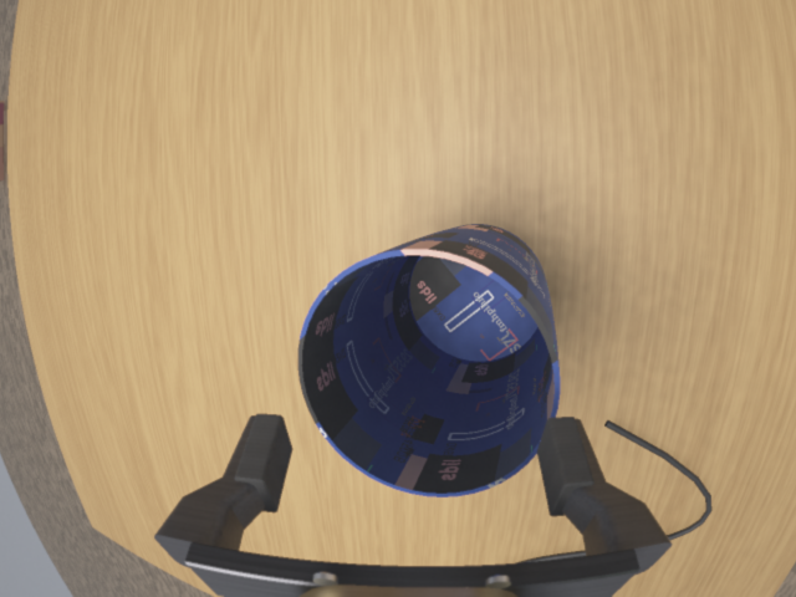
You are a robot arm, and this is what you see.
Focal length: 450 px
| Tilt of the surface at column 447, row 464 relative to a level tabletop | 90° |
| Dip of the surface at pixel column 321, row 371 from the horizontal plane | 90° |
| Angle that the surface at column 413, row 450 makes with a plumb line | 0° |
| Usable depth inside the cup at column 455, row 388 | 5 inches |
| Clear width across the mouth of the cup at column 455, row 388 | 4 inches |
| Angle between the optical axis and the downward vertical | 23° |
